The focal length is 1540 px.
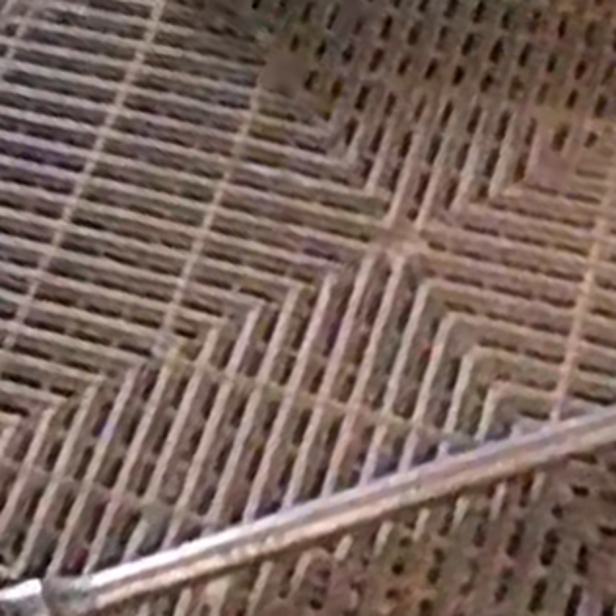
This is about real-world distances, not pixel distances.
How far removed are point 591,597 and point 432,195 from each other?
0.608 ft

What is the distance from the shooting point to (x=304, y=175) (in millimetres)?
680

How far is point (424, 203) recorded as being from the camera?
0.671 metres

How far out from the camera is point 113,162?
68.4cm

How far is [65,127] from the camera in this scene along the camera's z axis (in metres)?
0.693

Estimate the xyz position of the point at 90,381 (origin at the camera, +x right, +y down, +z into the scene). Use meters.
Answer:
(-0.089, 0.030, 0.633)

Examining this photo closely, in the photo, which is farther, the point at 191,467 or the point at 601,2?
the point at 601,2

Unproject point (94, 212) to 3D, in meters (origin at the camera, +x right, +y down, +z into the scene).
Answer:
(-0.094, -0.042, 0.670)

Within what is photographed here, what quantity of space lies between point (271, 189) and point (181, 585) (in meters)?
0.182

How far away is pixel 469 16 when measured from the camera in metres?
0.717

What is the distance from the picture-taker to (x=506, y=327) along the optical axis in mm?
639

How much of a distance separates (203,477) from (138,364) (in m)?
0.057

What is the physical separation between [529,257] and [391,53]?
12.3cm

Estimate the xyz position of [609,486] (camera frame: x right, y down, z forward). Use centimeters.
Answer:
(11.6, 6.9, 60.7)

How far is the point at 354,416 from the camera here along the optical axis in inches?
24.53

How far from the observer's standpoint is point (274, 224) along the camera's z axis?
667mm

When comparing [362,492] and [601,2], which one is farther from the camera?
[601,2]

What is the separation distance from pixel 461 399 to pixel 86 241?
175mm

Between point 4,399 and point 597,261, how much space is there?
0.829ft

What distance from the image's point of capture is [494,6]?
28.29 inches

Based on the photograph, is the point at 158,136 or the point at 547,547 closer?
the point at 547,547
